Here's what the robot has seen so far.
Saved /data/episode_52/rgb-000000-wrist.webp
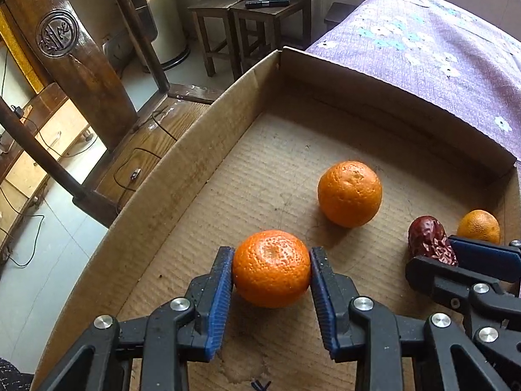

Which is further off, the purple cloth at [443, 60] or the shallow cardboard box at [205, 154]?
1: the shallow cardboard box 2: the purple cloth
2
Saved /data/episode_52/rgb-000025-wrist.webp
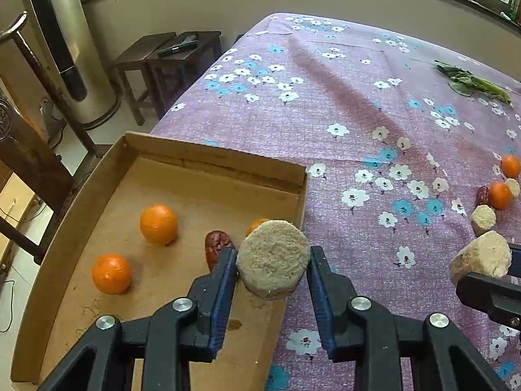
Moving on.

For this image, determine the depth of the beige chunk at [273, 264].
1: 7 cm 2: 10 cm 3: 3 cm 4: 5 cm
2
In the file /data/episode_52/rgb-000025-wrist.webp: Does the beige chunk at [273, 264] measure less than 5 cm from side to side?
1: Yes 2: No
1
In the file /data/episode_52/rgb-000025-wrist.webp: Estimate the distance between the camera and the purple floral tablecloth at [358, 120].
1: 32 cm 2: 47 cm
1
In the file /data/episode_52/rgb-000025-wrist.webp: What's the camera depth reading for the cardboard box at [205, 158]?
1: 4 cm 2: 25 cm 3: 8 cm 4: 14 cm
2
